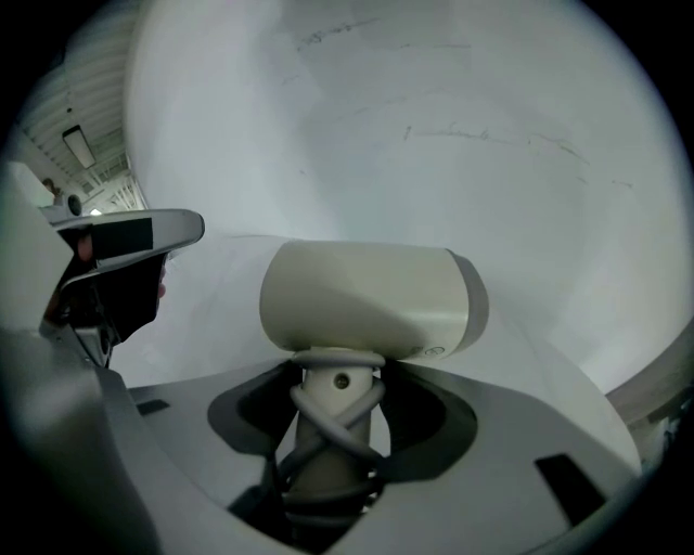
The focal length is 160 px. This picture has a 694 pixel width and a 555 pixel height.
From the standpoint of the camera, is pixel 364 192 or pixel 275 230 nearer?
pixel 364 192

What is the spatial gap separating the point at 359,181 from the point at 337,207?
53 mm

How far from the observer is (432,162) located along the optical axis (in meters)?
0.142

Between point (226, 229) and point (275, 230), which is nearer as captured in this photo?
point (275, 230)

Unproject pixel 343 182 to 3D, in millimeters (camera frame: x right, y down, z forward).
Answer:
(-5, -129, 204)

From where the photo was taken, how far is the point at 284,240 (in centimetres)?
33.4

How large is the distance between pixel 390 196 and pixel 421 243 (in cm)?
7.3

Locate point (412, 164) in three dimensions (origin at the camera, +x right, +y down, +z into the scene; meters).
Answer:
(0.073, -0.126, 0.153)

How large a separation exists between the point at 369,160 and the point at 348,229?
10.3 cm

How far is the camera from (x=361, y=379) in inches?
2.57

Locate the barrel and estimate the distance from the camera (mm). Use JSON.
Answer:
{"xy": [369, 298], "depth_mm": 63}

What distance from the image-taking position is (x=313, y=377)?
66 millimetres

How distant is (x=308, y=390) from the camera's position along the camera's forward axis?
66 mm

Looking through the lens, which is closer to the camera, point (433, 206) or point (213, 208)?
point (433, 206)

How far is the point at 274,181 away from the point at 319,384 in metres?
0.309

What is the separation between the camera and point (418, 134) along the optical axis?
0.431 feet

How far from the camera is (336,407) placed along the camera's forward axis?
0.201ft

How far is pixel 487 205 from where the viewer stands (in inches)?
5.48
